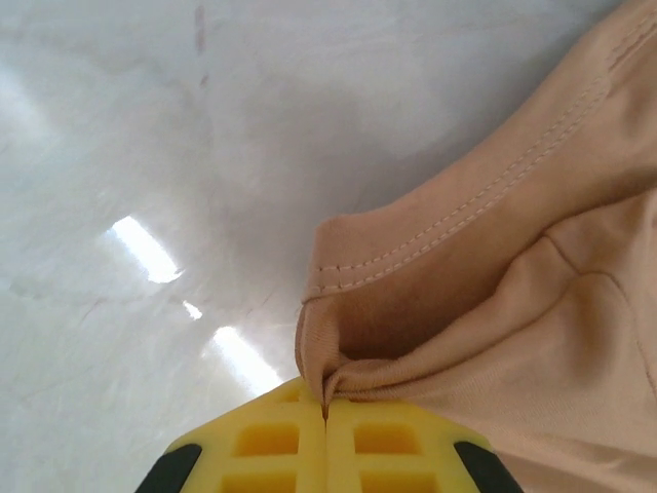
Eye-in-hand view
Give me the depth of pixel (110, 419).

Somewhere near 12.3 centimeters.

Estimate the distance that separates pixel (154, 44) and pixel (484, 119).

roughly 8.4 centimeters

I want to know how far pixel (567, 379) is from the camera.

It's about 9.8 centimeters away.

What distance separates pixel (48, 39) from the camera?

Close to 9.4 centimeters.

Depth to pixel (571, 384), please.

9.8 centimeters from the camera.

how about pixel (154, 44), is it farther than 20 centimeters from the camera
Reply YES or NO.

NO

